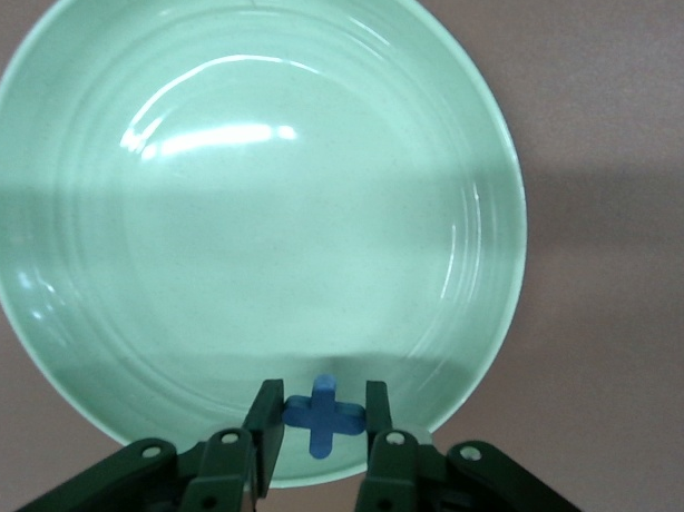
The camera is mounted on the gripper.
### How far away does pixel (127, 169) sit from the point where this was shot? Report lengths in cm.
17.5

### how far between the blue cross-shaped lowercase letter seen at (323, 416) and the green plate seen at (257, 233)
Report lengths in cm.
7.5

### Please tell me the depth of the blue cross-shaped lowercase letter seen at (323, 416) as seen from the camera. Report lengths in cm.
15.2

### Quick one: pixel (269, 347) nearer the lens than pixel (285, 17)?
No.

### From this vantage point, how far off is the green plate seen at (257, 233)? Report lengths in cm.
17.5

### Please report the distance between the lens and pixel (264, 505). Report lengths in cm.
21.2

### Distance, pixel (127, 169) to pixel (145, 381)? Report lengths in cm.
9.1

